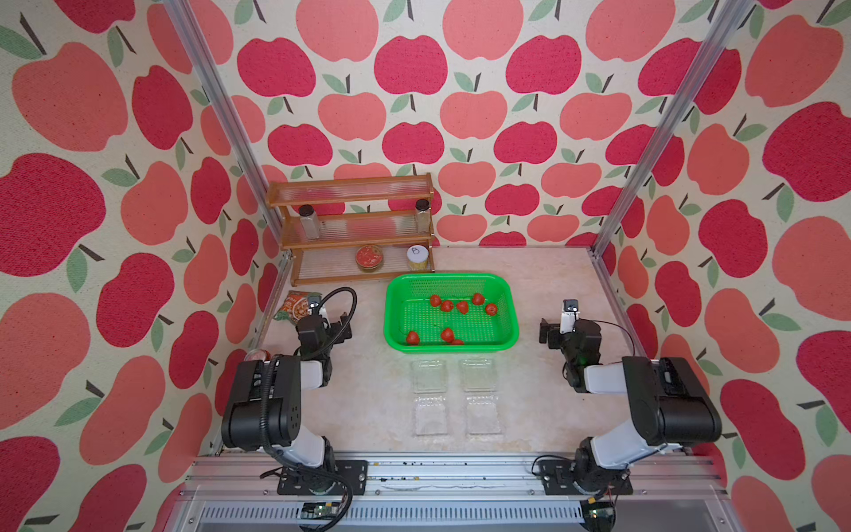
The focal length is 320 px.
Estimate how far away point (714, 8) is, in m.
0.72
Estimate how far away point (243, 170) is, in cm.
98.1
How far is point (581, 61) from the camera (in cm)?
81.5
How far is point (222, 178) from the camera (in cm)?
89.2
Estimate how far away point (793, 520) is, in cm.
60.5
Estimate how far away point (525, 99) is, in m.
0.88
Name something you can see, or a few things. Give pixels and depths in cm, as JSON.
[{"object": "left spice jar", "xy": [307, 213], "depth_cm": 98.4}, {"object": "wooden shelf rack", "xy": [334, 230], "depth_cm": 116.8}, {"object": "red gold round tin", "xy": [369, 258], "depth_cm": 113.8}, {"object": "spice jar on shelf", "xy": [423, 211], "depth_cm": 100.2}]
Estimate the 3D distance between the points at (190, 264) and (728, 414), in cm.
126.8
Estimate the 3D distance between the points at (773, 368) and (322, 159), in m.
1.19
